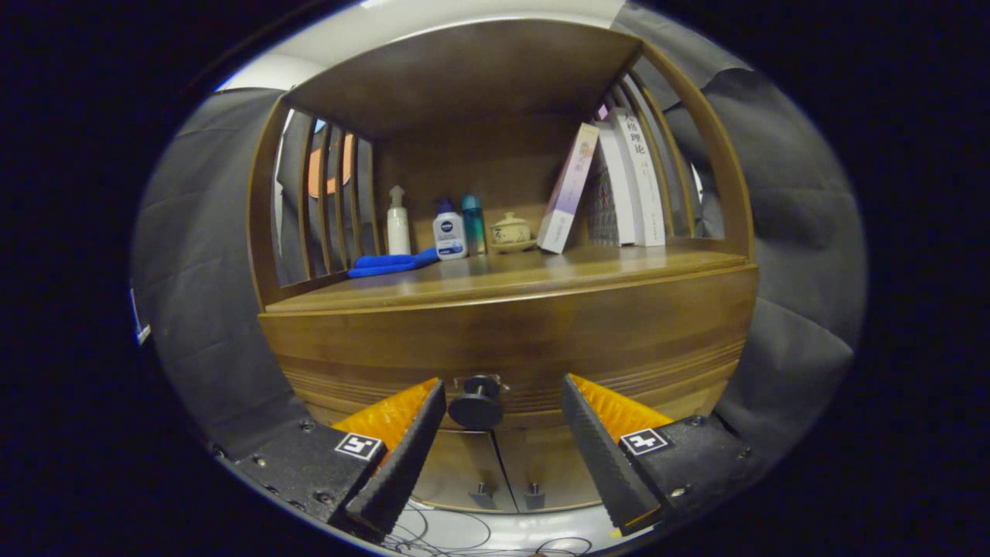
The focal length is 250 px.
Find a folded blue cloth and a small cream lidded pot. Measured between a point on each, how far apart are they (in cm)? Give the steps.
Folded blue cloth: pixel (390, 264), depth ≈ 39.2 cm
Small cream lidded pot: pixel (511, 230), depth ≈ 43.3 cm
Gap in the image plane ≈ 21.6 cm
Depth gap = 43.3 − 39.2 = 4.1 cm
Total distance = √(gap in the image plane² + depth gap²) = √(21.6² + 4.1²) = 22.0 cm
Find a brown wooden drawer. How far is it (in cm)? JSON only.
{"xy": [510, 344], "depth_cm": 17.0}
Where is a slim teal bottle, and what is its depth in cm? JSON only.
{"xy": [472, 223], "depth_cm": 49.2}
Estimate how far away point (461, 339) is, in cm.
17.2
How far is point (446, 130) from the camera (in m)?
0.464
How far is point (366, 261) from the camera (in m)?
0.396
